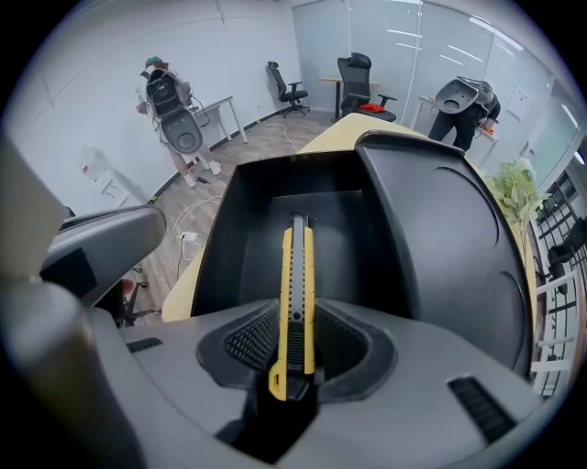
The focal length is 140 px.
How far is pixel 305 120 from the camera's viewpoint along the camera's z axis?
2.115 meters

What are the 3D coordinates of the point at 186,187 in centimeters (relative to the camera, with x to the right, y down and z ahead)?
(-149.0, -62.4, 151.9)

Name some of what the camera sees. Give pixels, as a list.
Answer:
- open black box (239, 239)

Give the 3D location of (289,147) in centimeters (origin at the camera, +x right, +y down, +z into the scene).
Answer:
(-10.7, -110.0, 160.8)

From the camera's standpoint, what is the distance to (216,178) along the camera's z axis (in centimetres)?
148.6

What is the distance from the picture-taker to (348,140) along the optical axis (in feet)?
0.729

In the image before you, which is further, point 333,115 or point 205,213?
point 333,115

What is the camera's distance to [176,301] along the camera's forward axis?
125 millimetres

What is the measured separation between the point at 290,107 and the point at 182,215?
3.107 meters

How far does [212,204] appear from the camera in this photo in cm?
126.0

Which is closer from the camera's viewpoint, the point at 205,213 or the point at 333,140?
the point at 333,140

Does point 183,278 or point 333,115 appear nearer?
point 183,278

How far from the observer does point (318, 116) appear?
2.195m

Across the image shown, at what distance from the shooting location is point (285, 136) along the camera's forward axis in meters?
1.816

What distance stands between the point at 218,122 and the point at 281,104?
1534 mm

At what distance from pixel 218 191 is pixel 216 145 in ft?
4.378

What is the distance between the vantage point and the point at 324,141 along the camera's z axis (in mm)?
224

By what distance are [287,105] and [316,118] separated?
106.7cm
